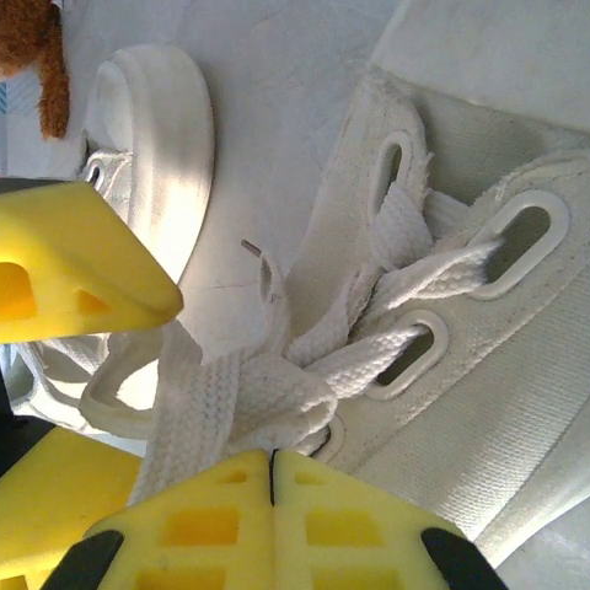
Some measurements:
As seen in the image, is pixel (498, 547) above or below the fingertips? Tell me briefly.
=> In the image, pixel (498, 547) is below the fingertips.
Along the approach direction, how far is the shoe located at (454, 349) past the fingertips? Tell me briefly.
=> 1.7 cm forward.
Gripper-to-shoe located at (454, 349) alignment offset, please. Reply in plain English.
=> Needs 3.8 cm right and 1.9 cm up to point at the shoe located at (454, 349).
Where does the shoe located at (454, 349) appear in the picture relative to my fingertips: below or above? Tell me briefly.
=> The shoe located at (454, 349) appears above the fingertips in the picture.
